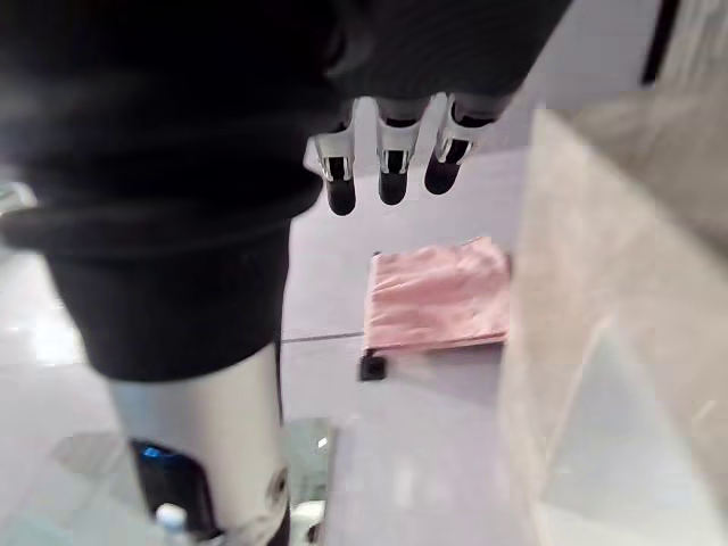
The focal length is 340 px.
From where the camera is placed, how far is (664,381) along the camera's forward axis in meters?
0.158

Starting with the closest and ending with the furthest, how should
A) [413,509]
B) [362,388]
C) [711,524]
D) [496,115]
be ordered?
[496,115] < [711,524] < [413,509] < [362,388]

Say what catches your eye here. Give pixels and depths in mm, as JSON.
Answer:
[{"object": "pink cloth", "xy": [438, 296], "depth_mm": 818}]

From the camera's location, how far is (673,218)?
5.92 inches

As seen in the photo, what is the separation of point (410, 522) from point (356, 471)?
4.65 inches

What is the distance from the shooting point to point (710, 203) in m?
0.151

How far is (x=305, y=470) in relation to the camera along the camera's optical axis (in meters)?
0.633

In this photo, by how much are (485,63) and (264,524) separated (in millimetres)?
104

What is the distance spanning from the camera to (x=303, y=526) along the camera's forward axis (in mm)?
561

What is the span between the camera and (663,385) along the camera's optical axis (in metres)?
0.159

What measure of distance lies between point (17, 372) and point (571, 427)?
150.5 cm

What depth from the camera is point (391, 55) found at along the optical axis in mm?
66

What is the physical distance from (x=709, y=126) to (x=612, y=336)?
13.3 cm

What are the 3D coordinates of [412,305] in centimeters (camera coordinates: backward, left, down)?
(-82.9, -14.2, 4.8)

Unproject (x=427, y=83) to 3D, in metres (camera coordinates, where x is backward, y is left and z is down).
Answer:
(-0.068, -0.015, -0.040)

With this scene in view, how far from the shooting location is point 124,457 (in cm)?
79.2

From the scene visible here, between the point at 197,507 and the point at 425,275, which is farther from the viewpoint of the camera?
the point at 425,275

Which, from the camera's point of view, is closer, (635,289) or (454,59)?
(454,59)
